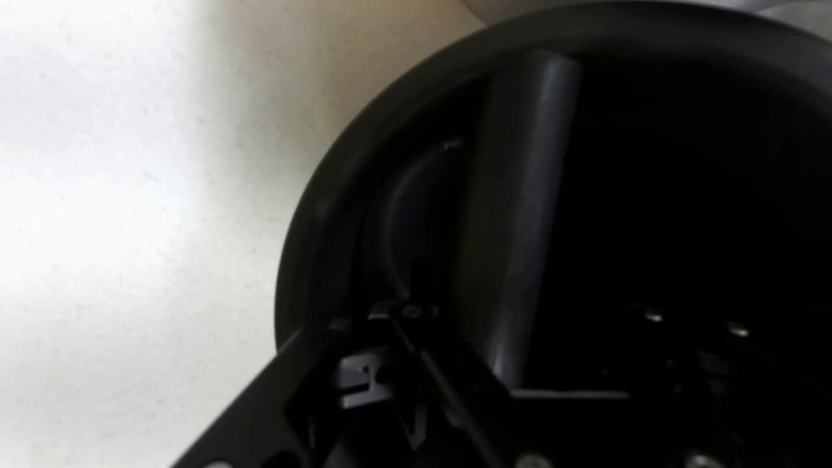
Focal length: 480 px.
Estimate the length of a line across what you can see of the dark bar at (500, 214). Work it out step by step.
Real size ≈ 2.3 cm
Opposite edges: (465, 208), (551, 224)
Apparent size = sqrt((551 - 465)^2 + (224 - 208)^2) = 87 px
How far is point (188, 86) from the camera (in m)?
0.244
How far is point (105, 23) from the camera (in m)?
0.236
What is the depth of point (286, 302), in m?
0.139
